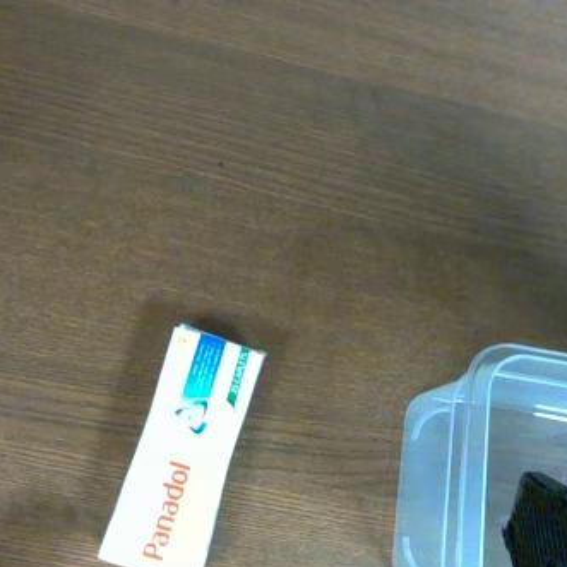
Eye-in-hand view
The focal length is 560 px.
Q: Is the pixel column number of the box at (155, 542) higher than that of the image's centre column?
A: no
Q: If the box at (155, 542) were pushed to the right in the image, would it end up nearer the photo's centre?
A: yes
